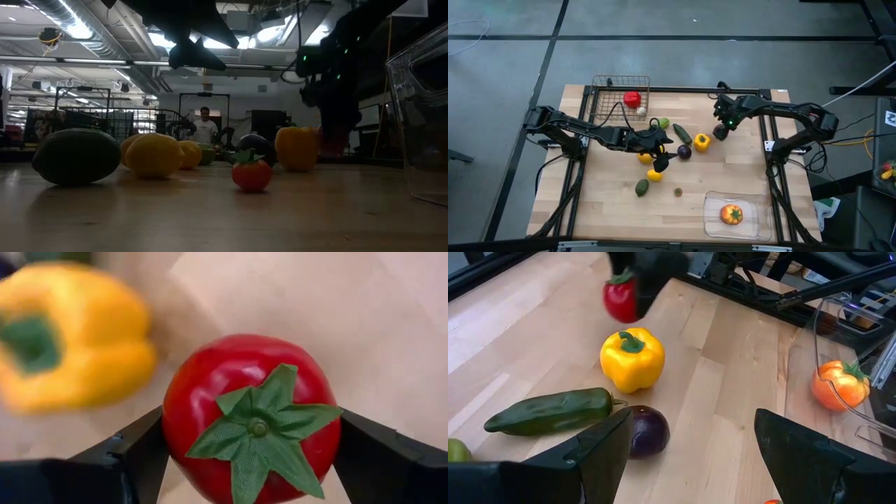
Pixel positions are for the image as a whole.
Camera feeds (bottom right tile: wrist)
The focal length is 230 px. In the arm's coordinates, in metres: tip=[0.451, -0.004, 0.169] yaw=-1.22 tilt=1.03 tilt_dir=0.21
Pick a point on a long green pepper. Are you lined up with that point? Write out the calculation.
Long green pepper: pixel (549, 411)
Spot straight below the gripper: (648, 496)
Gap right in the image ≈ -0.116 m
Gap up in the image ≈ 0.072 m
Image right, in the arm's axes = (cos(yaw), sin(yaw)) = (cos(-1.22), sin(-1.22)) = (0.344, -0.939)
Image up, in the arm's axes = (-sin(yaw), cos(yaw)) = (0.939, 0.344)
Move = gap right · image right + gap up · image up = -0.116 · (0.344, -0.939) + 0.072 · (0.939, 0.344) = (0.028, 0.134) m
Goal = tip + move = (0.451, -0.004) + (0.028, 0.134) = (0.479, 0.130) m
Length of the move = √(0.028² + 0.134²) = 0.137 m
Lined up (within 0.02 m)? 0.137 ≥ 0.02, so no
